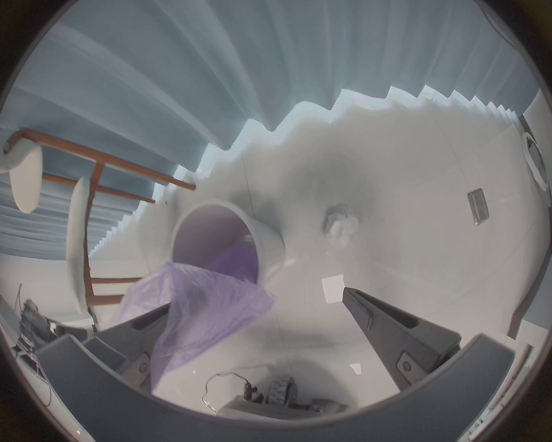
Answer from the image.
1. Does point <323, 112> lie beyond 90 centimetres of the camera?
No
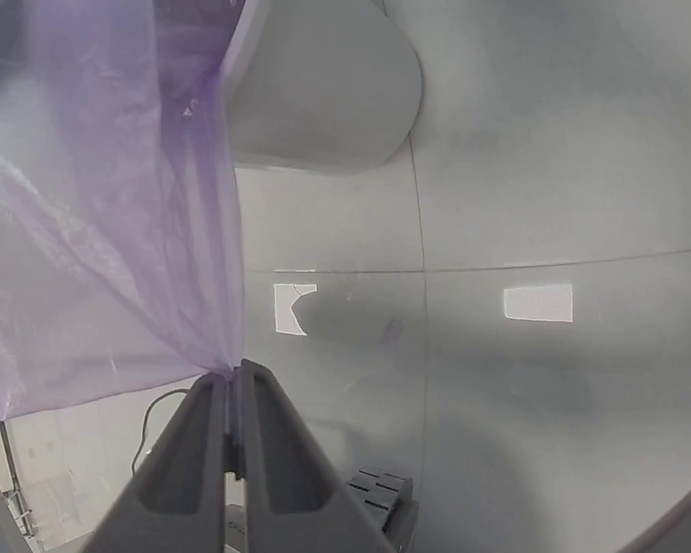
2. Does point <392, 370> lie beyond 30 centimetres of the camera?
Yes
